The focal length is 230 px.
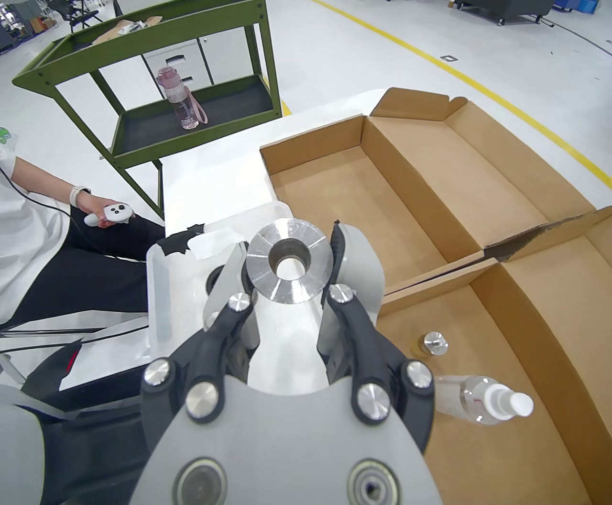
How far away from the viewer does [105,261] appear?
60.6 cm

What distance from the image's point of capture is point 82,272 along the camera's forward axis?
1.828 ft

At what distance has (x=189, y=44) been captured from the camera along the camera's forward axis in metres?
1.437

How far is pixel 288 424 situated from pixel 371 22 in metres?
3.676

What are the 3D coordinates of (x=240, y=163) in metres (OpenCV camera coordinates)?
(-0.128, -0.174, 0.505)

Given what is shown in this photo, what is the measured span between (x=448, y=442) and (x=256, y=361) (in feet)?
0.804

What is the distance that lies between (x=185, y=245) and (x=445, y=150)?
1.522ft

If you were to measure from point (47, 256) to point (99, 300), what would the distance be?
6.25 inches

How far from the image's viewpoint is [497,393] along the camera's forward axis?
6.24 inches

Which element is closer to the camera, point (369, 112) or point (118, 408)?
point (369, 112)

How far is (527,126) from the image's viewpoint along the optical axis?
52.64 inches

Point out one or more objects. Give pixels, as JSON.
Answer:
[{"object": "silver metal ring", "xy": [259, 261]}]

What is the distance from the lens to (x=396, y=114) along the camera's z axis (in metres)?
0.433

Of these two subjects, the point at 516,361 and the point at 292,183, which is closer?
the point at 516,361

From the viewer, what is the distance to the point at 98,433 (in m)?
0.507

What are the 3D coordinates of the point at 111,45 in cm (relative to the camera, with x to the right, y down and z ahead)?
(-49.8, -52.7, 55.8)

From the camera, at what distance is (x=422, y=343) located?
0.830 feet
